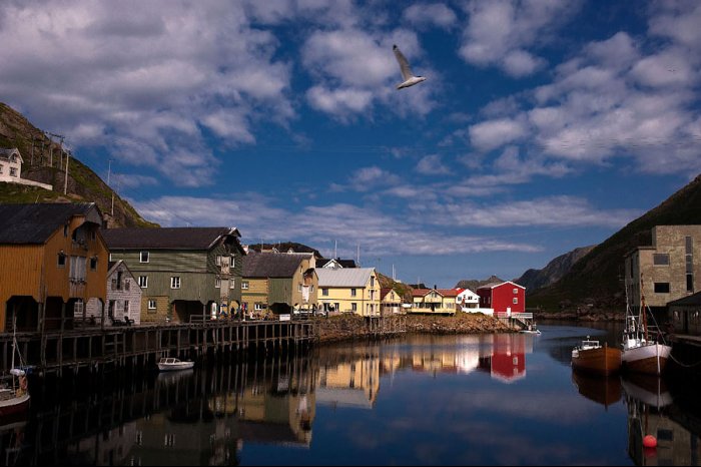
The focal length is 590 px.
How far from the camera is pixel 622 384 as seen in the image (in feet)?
137

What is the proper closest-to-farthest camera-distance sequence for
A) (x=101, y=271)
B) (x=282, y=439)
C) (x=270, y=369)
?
(x=282, y=439) → (x=101, y=271) → (x=270, y=369)

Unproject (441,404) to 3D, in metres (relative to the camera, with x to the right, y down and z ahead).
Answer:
(5.33, 10.05, 34.56)

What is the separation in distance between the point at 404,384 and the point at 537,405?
34.5 feet

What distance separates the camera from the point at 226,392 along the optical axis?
121 ft

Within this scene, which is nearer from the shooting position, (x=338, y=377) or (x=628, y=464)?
(x=628, y=464)

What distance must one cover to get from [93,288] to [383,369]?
80.2 ft

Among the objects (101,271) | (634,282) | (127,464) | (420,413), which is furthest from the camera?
(634,282)

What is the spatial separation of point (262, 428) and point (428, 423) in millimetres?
8140

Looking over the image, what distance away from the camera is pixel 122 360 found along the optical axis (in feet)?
130

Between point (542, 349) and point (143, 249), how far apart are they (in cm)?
4674

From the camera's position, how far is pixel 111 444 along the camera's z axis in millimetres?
24375

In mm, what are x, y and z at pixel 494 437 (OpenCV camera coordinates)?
(6498, 9215, 26562)

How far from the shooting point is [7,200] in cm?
7650

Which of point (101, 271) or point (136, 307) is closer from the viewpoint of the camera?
point (101, 271)

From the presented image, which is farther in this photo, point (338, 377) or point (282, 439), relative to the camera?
point (338, 377)

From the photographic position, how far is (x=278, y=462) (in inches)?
893

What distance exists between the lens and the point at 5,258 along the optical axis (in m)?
33.7

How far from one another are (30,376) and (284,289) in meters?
36.8

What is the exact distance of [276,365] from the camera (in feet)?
169

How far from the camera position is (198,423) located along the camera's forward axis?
28656 millimetres

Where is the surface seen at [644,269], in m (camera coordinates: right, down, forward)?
(28.11, 3.40, 56.19)

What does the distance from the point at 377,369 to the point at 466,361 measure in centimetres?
1140
